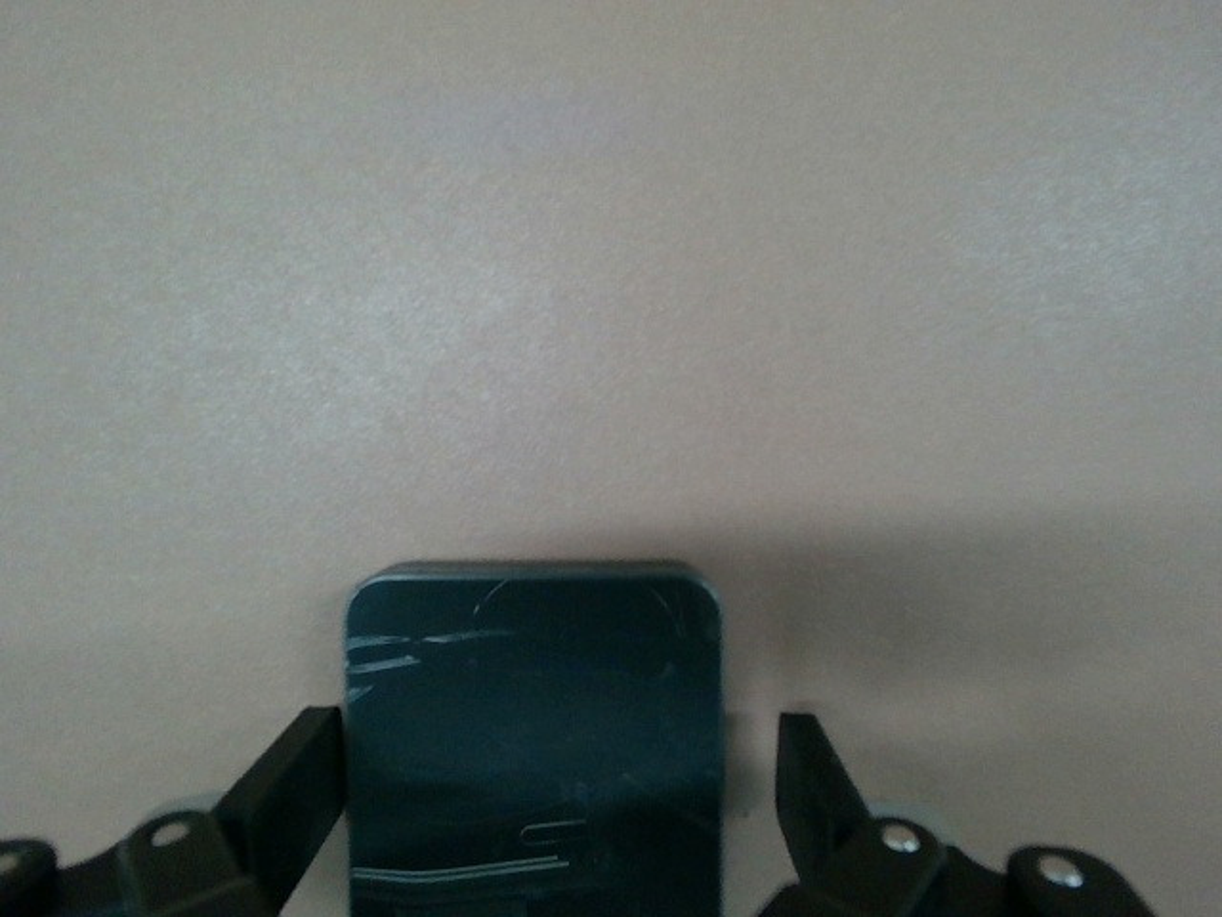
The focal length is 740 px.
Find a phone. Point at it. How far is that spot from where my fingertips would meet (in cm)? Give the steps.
Where the fingertips would meet: at (567, 730), depth: about 16.4 cm
Phone: at (537, 755), depth: about 14.1 cm
Ahead = object depth - fingertip depth = 14.1 - 16.4 = -2.3 cm
Right of the fingertips: about -0.4 cm
Down from the fingertips: about -0.3 cm
Straight-line distance = sqrt(ahead^2 + right^2 + down^2) = sqrt((-2.3)^2 + (-0.4)^2 + (-0.3)^2) = 2.4 cm
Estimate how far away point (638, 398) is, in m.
0.16
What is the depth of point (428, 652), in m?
0.14
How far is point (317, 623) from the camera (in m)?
0.15
